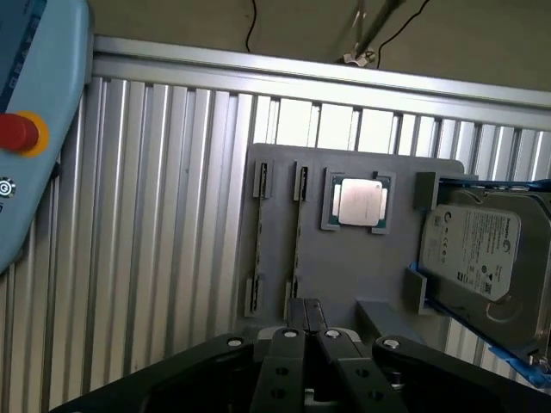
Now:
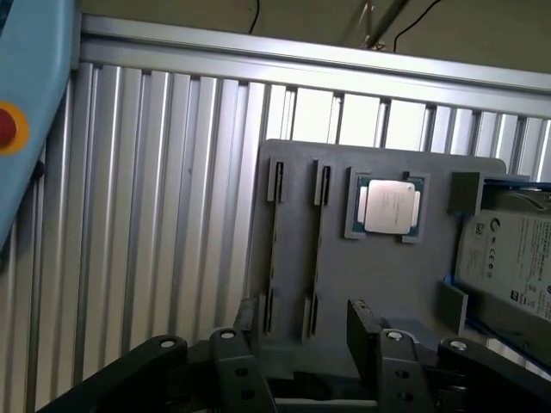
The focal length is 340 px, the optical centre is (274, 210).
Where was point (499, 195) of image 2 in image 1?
[453, 192]
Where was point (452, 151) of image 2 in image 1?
[417, 153]
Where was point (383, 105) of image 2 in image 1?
[356, 112]
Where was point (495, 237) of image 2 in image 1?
[447, 228]
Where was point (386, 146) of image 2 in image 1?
[359, 149]
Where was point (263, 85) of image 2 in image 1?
[250, 96]
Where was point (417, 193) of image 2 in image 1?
[385, 190]
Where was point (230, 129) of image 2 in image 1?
[222, 134]
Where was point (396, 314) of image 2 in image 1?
[368, 297]
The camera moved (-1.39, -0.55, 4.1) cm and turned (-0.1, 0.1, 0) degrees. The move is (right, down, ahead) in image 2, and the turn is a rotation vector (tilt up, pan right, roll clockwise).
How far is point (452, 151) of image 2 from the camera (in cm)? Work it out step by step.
Match in image 1: (417, 153)
Lens distortion: small
Without the rotation = (417, 153) rotated by (0.1, -0.1, 0) degrees = (416, 152)
Shift in x = 416 - 452 = -36 px
Pixels from centre = 416 - 274 = 142 px
Depth = (focal length * move right - pixels from centre * move ahead) / shift = (340 * (-1.39) - 142 * 4.1) / (-36) = (-472.6 - 582.2) / (-36) = -1054.8 / (-36) = 29.3 cm
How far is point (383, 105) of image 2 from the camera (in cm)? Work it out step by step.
Match in image 1: (356, 112)
Lens distortion: small
Without the rotation = (356, 112) rotated by (0.1, -0.1, 0) degrees = (355, 111)
Shift in x = 355 - 383 = -28 px
Pixels from centre = 355 - 274 = 81 px
Depth = (focal length * move right - pixels from centre * move ahead) / shift = (340 * (-1.39) - 81 * 4.1) / (-28) = (-472.6 - 332.1) / (-28) = -804.7 / (-28) = 28.7 cm
